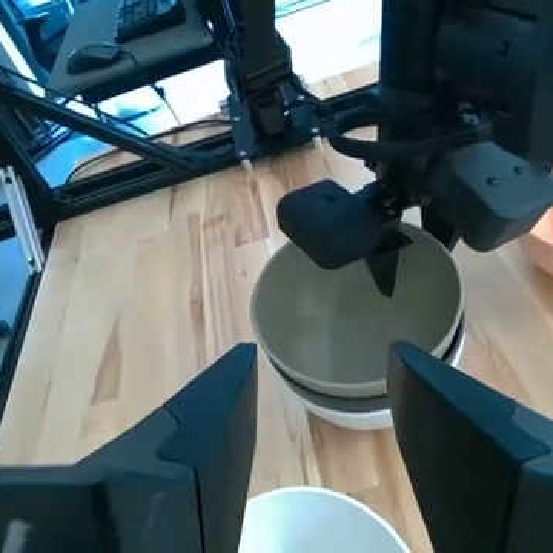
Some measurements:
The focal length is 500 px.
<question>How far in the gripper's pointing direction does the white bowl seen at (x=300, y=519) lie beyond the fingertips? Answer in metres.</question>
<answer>0.152 m.</answer>
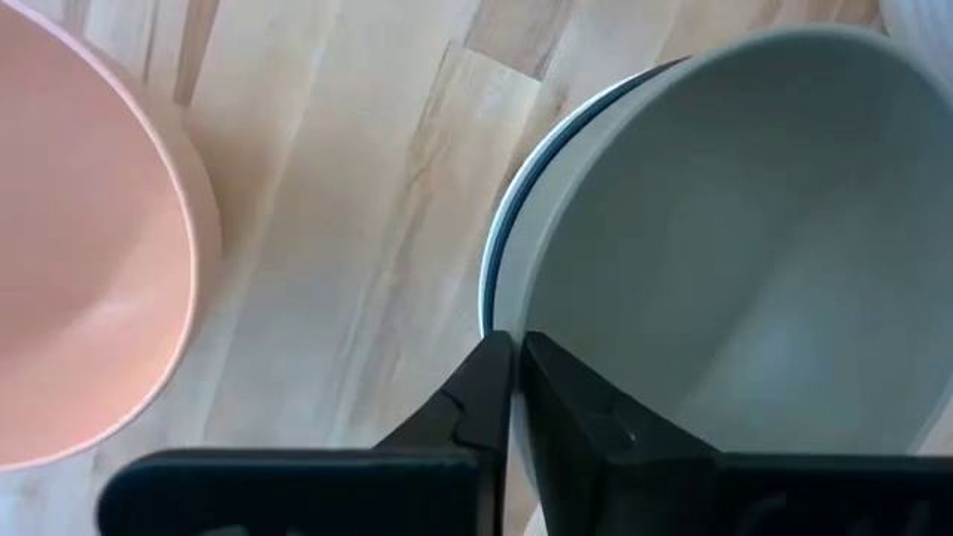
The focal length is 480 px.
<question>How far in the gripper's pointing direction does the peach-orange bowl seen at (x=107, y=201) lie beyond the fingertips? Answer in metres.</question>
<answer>0.107 m.</answer>
